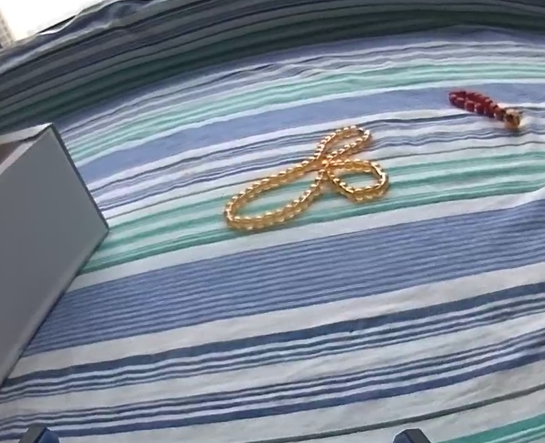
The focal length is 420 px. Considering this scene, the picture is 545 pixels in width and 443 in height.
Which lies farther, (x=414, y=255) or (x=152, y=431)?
(x=414, y=255)

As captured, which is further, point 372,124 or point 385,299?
point 372,124

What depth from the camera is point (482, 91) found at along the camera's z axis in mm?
385

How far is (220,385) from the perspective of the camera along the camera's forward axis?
0.619 feet

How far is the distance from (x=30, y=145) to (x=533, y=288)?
0.308 m

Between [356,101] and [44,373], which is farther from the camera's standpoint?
[356,101]

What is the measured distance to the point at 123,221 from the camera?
0.314 meters

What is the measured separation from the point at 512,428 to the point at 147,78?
597 mm

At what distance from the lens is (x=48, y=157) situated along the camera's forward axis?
0.812ft

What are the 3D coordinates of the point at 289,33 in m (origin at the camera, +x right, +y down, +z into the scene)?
(0.031, -0.275, 0.570)

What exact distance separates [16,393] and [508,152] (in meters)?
0.391

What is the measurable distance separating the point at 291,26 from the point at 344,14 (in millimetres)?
79

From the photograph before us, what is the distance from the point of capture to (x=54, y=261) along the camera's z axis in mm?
256

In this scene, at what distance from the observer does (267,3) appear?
0.549 m

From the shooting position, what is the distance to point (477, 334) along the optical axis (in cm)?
18.6

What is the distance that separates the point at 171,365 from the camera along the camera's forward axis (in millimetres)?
203

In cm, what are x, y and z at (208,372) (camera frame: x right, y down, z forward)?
(-3.1, 7.4, 19.6)
